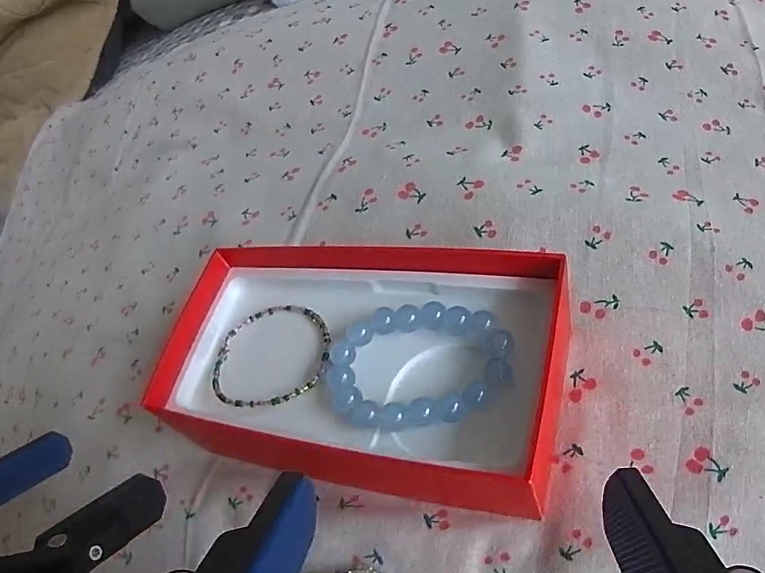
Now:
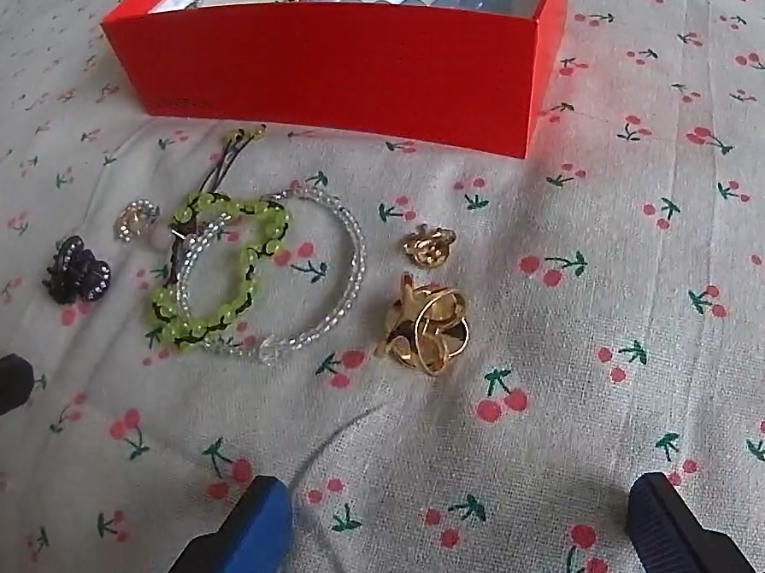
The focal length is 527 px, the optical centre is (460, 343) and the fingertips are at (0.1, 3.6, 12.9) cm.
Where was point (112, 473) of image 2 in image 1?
out of view
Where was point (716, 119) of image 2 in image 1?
[717, 431]
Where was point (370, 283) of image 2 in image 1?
out of view
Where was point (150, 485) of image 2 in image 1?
out of view
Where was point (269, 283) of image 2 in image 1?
out of view
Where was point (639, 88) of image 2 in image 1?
[645, 406]
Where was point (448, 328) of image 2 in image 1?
out of view
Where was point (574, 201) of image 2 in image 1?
out of view
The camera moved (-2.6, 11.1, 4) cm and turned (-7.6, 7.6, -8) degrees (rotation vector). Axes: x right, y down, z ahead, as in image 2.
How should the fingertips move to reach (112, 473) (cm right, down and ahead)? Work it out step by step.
Same point in image 1: out of view, so can't triangulate
Depth by eye ≈ 12.3 cm
Right of the camera ≈ -9.9 cm
Down from the camera ≈ 3.7 cm
From the fingertips = (right, down, depth) − fingertips = (-9.9, 3.7, 12.3) − (0.1, 3.6, 12.9) = (-10.0, 0.1, -0.6) cm
Between the fingers? no
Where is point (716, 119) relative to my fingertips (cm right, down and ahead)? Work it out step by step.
Same point in image 1: (717, 431)
Lens distortion: too large to triangulate
Depth by eye ≈ 17.7 cm
Right of the camera ≈ 10.1 cm
Down from the camera ≈ -8.9 cm
From the fingertips = (right, down, depth) − fingertips = (10.1, -8.9, 17.7) − (0.1, 3.6, 12.9) = (10.0, -12.5, 4.8) cm
Between the fingers? no
